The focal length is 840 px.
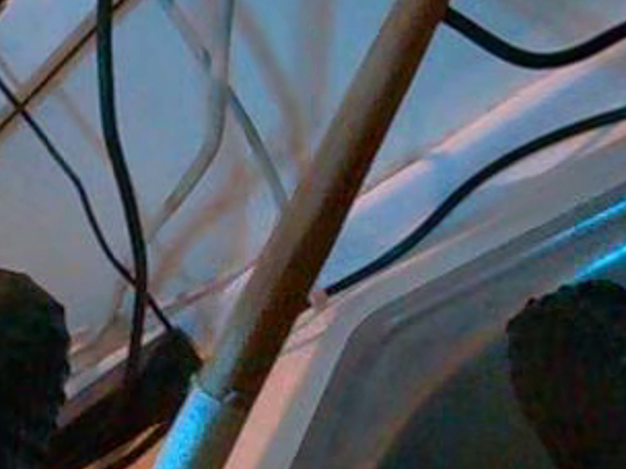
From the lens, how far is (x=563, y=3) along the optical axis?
365 millimetres

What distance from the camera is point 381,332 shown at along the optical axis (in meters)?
0.37

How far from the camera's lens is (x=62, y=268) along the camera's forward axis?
521mm

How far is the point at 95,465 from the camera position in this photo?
0.48 meters

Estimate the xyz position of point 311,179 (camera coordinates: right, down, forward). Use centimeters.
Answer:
(0.0, -0.6, 8.6)

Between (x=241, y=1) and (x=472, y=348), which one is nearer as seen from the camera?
(x=472, y=348)

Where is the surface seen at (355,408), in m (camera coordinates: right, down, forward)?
(0.017, 0.072, 0.337)

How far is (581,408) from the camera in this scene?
8.8 cm

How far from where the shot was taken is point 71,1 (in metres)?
0.40

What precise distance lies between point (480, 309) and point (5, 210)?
32.4 centimetres

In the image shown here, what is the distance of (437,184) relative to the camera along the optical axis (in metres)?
0.41

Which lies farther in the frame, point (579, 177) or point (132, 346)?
point (132, 346)

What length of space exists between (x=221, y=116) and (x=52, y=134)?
166mm

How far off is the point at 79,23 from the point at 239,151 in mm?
107

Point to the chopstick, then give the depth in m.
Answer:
(351, 179), 0.087 m

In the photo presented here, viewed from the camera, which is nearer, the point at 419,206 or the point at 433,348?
the point at 433,348

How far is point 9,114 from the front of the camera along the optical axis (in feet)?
1.52
